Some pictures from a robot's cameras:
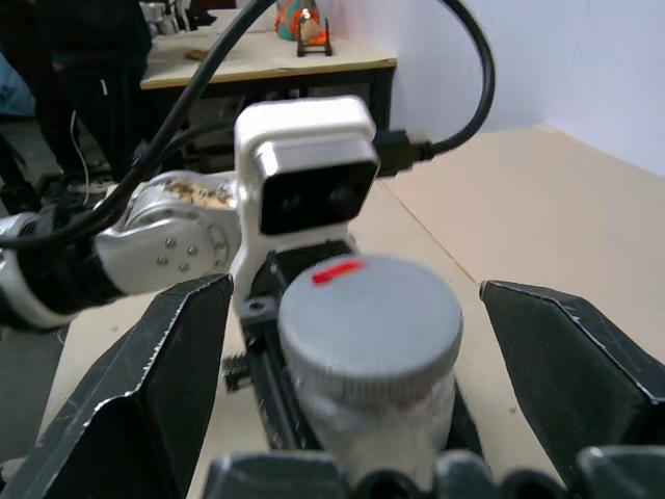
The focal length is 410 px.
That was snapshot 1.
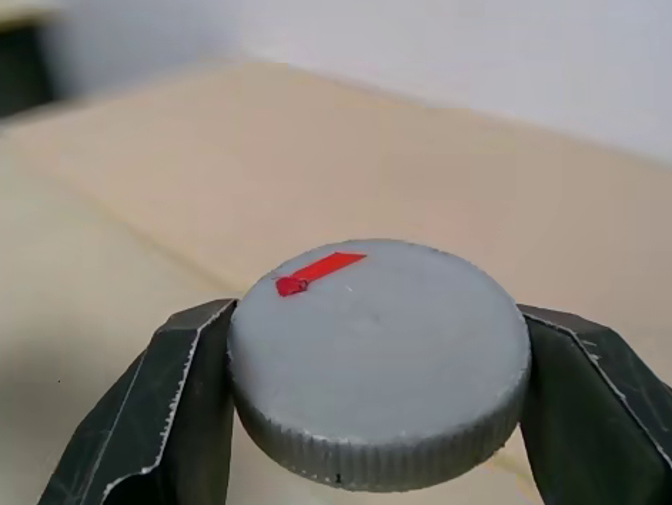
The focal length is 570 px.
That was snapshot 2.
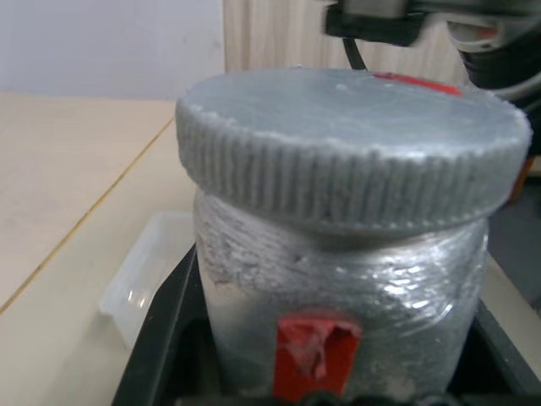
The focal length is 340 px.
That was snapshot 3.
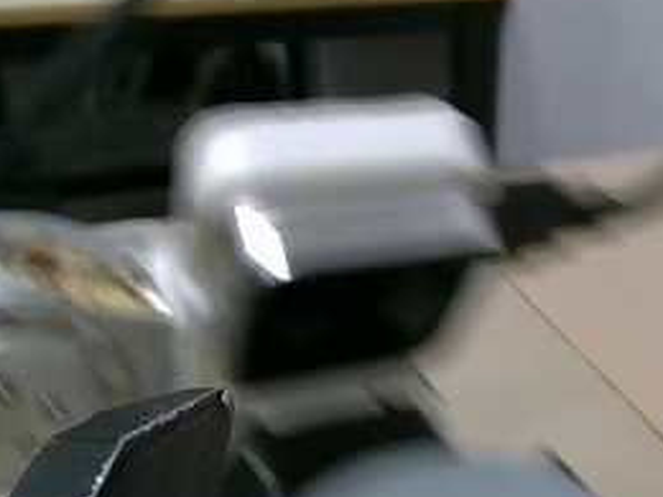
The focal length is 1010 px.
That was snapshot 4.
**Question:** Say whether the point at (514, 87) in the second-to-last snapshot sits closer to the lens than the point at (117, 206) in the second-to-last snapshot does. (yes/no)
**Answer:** Yes

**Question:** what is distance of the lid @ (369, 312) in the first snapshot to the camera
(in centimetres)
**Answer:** Approximately 9.8 centimeters

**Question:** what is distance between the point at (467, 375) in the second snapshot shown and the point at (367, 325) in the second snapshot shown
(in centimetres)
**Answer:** Approximately 1.8 centimeters

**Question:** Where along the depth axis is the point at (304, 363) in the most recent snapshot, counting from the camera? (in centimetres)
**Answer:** Approximately 18.2 centimeters

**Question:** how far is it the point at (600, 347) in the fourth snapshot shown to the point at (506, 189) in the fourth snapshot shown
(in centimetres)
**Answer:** Approximately 34.9 centimeters

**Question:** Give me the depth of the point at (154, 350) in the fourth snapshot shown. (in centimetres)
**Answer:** Approximately 24.0 centimeters

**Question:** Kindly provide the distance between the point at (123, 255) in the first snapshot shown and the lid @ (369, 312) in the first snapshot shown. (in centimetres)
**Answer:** Approximately 15.5 centimeters

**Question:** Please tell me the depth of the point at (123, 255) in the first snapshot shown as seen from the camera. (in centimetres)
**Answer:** Approximately 20.4 centimeters

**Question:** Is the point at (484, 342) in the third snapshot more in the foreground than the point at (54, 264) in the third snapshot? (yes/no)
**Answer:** Yes

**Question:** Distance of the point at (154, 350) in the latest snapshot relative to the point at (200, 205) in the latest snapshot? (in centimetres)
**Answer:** Approximately 8.3 centimeters

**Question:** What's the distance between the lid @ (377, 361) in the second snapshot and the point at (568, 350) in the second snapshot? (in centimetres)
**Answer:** Approximately 2.7 centimeters

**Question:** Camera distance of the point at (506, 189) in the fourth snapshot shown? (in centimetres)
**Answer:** Approximately 19.3 centimeters

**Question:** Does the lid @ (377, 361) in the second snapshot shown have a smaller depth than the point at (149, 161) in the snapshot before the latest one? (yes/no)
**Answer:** Yes

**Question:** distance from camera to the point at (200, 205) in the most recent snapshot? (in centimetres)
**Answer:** Approximately 16.5 centimeters

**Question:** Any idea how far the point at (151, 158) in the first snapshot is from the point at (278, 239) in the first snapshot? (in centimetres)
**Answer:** Approximately 6.1 centimeters

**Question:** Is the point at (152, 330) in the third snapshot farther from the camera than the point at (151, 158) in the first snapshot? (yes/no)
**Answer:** No

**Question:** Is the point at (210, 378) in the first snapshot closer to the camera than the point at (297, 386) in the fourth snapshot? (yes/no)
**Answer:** Yes

